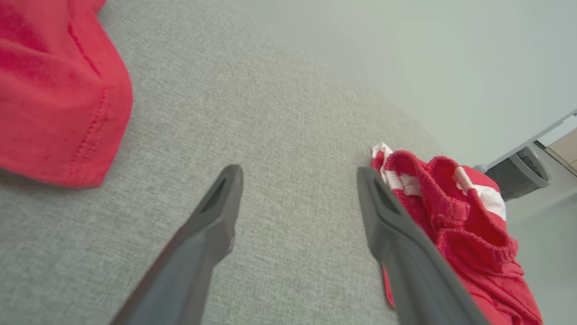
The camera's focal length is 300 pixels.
### Would you say the spot at pixel x=259, y=224 or the spot at pixel x=371, y=181 is farther from the camera?
spot at pixel x=259, y=224

### Would you say the spot at pixel x=238, y=106 or the spot at pixel x=170, y=187 is farther from the camera?
spot at pixel x=238, y=106

### Would you say the spot at pixel x=382, y=295 or the spot at pixel x=311, y=88 is farther from the camera?
spot at pixel x=311, y=88

### Camera distance of the spot at pixel x=504, y=297, in cm?
21.9

### Distance, the spot at pixel x=259, y=224 to the spot at pixel x=371, y=181, in cm?
9.6

